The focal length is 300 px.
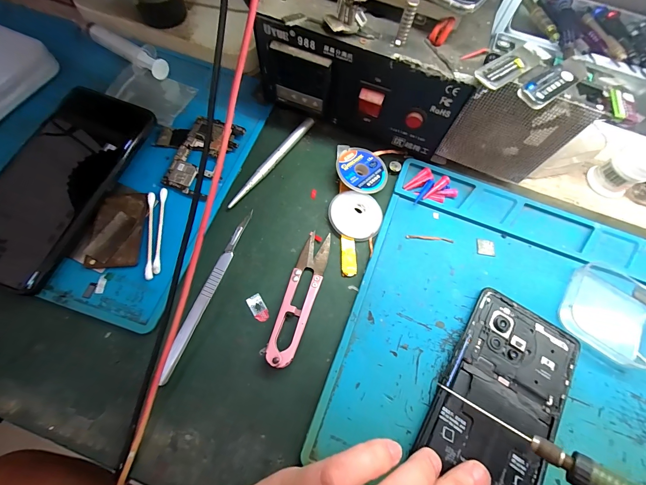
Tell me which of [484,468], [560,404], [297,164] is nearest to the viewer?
[484,468]

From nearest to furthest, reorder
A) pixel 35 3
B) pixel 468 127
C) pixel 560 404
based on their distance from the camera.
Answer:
pixel 560 404, pixel 468 127, pixel 35 3

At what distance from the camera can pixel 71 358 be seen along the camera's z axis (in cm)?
19.8

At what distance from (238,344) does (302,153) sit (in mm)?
168

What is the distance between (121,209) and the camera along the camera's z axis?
0.228 metres

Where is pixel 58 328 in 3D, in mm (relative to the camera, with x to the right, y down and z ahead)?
(-180, 58, 202)

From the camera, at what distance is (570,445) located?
0.627 feet

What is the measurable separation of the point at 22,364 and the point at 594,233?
1.421 ft

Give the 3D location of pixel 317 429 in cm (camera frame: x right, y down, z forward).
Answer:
(-0.4, 11.8, 18.7)

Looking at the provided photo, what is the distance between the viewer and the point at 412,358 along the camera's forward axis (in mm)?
207

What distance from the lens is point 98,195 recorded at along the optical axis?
225mm

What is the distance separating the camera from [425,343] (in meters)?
0.212

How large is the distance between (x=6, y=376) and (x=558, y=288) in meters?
0.388

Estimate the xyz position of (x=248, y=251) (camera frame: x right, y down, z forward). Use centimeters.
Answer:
(-5.8, 0.7, 23.2)

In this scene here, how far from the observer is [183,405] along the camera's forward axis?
0.191 m

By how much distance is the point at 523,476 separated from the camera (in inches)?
6.97

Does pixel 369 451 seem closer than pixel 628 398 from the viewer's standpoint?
Yes

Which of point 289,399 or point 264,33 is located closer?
point 289,399

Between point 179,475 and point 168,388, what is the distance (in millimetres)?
49

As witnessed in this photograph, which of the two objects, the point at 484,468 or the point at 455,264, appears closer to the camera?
the point at 484,468

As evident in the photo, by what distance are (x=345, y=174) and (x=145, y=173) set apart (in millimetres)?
166

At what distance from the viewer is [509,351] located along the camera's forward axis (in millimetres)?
205

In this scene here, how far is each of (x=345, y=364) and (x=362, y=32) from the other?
227 millimetres
